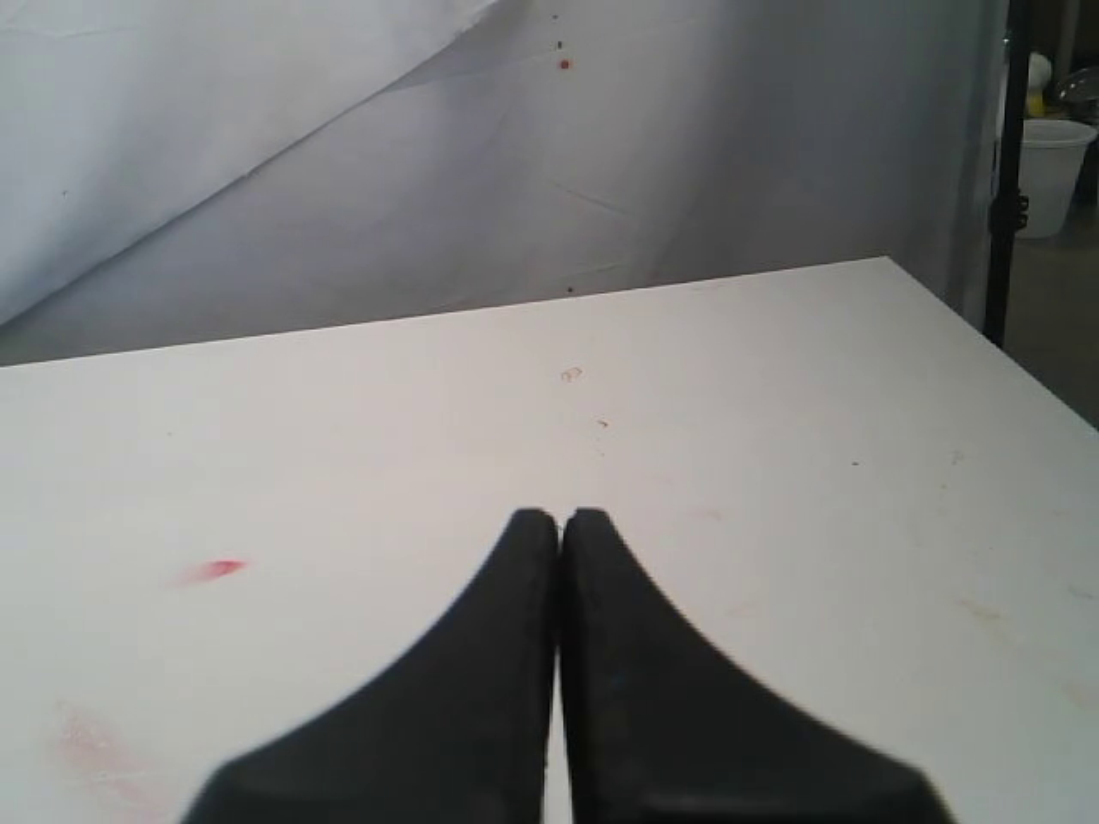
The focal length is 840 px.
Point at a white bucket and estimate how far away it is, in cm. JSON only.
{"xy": [1055, 145], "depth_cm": 241.4}
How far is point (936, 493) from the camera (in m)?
0.44
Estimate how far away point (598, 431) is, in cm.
51.8
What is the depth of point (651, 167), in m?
0.93
